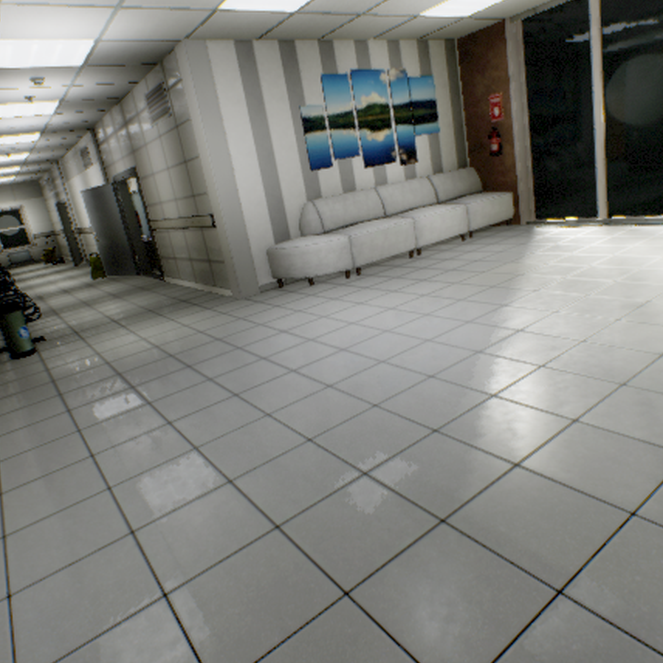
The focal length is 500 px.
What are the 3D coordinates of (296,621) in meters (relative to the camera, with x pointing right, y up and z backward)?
(-0.12, -0.98, -1.74)

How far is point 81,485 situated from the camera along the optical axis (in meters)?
2.84

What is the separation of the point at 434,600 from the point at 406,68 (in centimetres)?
812

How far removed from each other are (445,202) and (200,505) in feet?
23.9

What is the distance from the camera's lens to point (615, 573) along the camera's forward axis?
169 cm

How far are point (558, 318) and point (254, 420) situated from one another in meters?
2.54

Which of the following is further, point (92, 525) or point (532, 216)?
point (532, 216)

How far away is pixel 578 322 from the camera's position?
3836 mm

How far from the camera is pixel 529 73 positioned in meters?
7.79

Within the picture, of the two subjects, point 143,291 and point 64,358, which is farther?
point 143,291

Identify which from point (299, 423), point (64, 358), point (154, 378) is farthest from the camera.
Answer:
point (64, 358)

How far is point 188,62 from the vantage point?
19.3 feet

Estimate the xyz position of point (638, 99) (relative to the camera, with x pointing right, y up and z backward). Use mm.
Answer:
(4263, 3231, -6715)

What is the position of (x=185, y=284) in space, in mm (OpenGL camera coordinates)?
(-2574, 855, -8650)

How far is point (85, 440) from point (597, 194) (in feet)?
25.1

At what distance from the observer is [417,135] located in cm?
820

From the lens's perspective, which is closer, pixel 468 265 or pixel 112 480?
pixel 112 480

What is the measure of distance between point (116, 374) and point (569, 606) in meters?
4.11

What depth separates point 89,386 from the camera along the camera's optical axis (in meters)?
4.43

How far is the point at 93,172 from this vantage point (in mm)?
11830

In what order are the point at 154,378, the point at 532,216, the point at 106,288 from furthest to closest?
1. the point at 106,288
2. the point at 532,216
3. the point at 154,378

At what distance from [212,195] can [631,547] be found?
5.99 m

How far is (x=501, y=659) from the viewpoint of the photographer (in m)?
1.50
